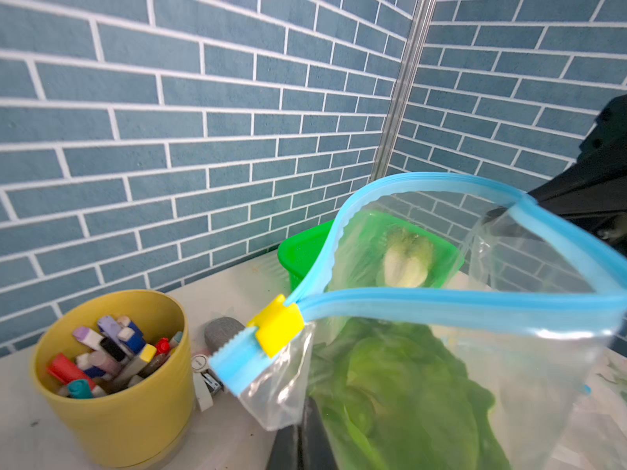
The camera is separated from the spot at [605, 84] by 548 millimetres.
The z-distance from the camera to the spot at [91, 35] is 286 millimetres.
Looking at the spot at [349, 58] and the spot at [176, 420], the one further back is the spot at [349, 58].
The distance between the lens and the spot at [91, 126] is 315 millimetres.
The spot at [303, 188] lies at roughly 665 millimetres from the camera.
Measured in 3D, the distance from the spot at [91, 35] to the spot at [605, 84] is 834 millimetres.
